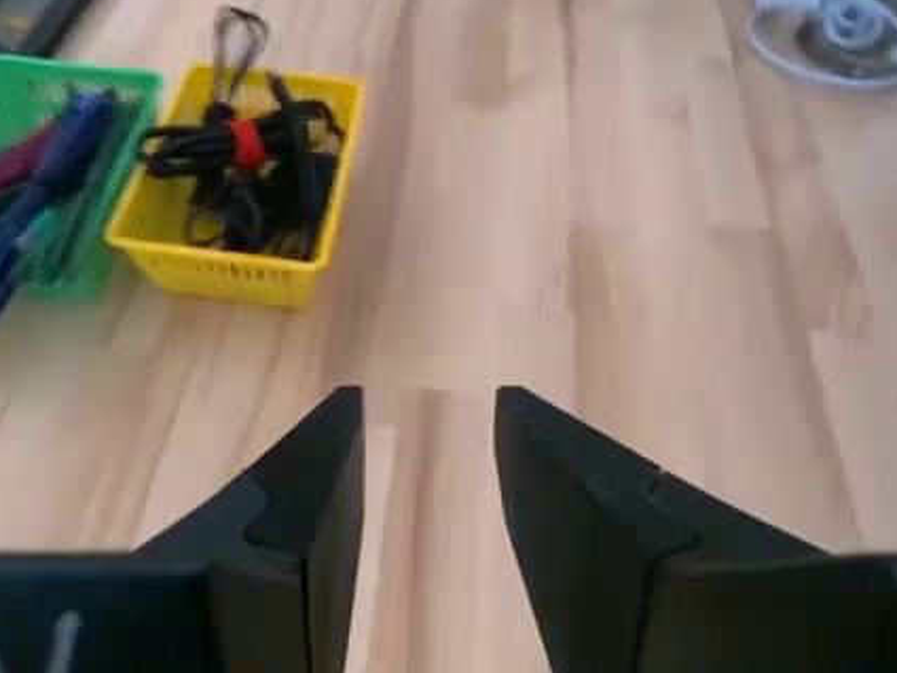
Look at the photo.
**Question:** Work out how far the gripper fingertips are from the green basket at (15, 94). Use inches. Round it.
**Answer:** 16

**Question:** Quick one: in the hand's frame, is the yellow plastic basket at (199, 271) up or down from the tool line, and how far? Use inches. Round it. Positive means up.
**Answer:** -2

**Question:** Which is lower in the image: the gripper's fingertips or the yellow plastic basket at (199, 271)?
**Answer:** the gripper's fingertips

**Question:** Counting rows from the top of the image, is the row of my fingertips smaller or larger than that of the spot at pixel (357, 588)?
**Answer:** smaller

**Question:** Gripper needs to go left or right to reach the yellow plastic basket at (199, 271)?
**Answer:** left

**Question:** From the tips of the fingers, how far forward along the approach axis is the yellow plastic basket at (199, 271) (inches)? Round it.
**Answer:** 10

